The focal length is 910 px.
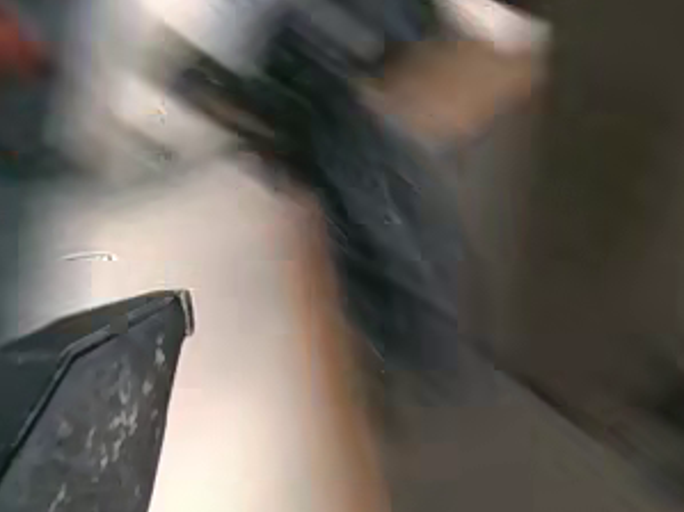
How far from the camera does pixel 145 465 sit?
0.092 m

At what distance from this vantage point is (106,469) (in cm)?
8.2

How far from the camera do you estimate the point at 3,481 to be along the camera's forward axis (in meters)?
0.065

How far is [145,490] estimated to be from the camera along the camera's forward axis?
92 millimetres
